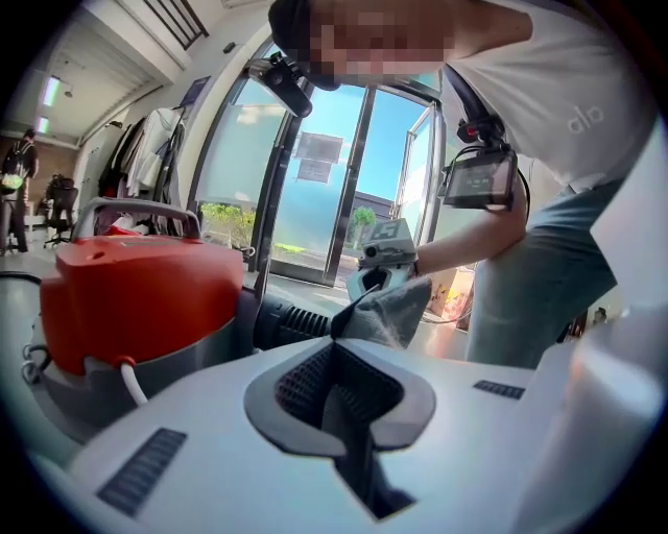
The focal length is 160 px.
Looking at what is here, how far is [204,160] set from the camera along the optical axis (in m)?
1.391

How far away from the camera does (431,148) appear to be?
1442 mm

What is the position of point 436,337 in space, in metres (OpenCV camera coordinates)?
(0.787, 0.552, 1.003)

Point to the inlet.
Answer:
(297,321)

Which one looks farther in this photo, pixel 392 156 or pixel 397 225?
pixel 392 156

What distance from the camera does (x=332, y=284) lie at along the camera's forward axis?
159.8cm

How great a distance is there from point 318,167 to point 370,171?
0.657 m

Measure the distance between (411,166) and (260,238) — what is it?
6.995 feet

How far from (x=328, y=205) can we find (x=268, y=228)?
64.8 cm

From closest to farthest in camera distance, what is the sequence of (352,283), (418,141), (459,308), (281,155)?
(352,283), (459,308), (281,155), (418,141)

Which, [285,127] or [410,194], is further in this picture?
[410,194]

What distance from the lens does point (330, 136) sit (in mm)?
1396

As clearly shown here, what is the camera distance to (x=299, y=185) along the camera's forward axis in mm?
1477

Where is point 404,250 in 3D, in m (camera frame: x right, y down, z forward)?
(0.117, -0.023, 0.243)

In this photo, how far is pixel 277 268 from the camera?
158.4cm

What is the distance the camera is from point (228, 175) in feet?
4.841

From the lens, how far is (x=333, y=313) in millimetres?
1098

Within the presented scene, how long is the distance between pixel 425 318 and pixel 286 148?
2.192 metres
